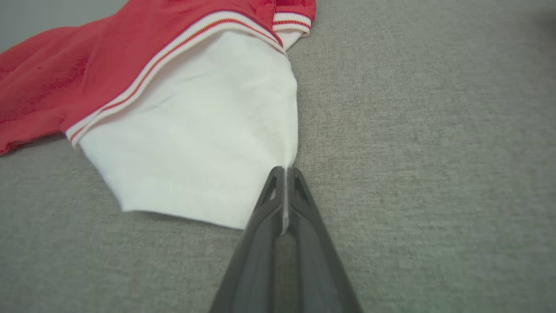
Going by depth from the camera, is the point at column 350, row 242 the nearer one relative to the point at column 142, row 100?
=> yes
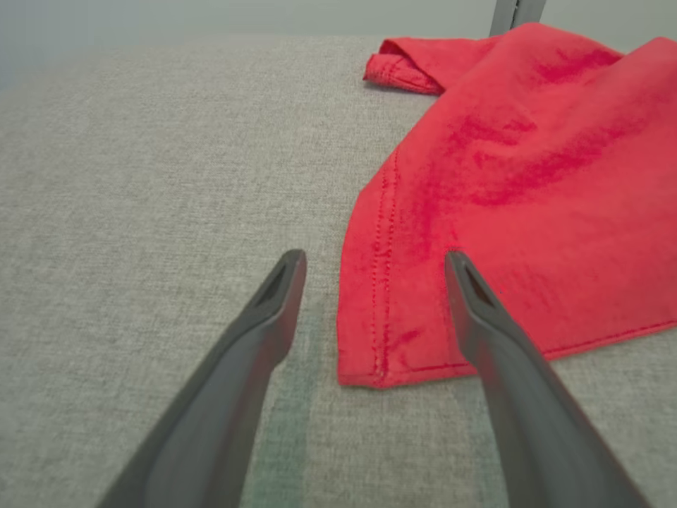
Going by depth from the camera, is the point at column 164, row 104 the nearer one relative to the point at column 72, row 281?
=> no
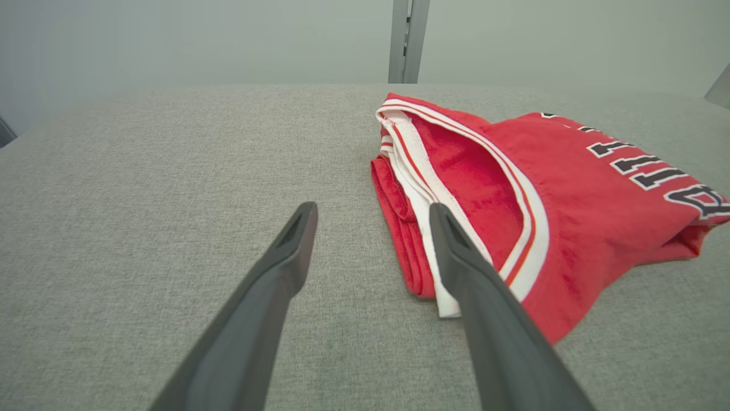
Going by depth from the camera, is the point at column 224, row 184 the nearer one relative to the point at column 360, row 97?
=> yes
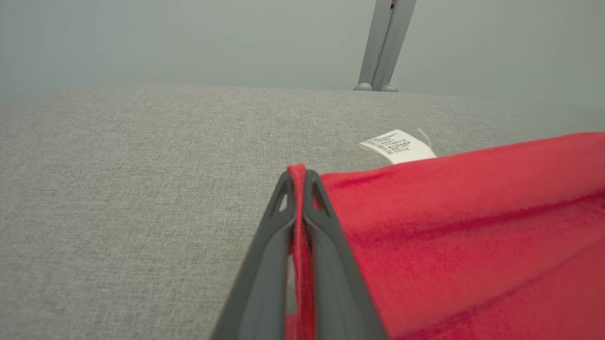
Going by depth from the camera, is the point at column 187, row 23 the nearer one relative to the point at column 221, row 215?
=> no
